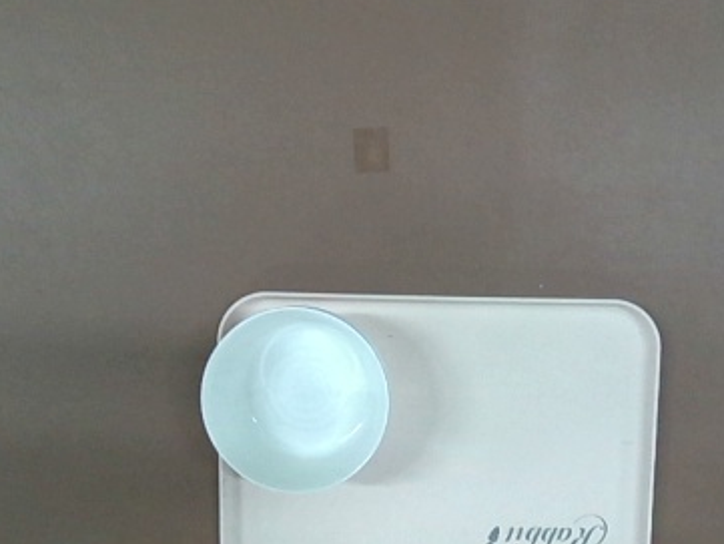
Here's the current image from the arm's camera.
The tray at pixel column 504, row 490 is placed, relative to the bowl at pixel column 293, row 380, to the right in this shot.
Along the image's vertical axis, the tray at pixel column 504, row 490 is displaced from the bowl at pixel column 293, row 380 in this direction: down.
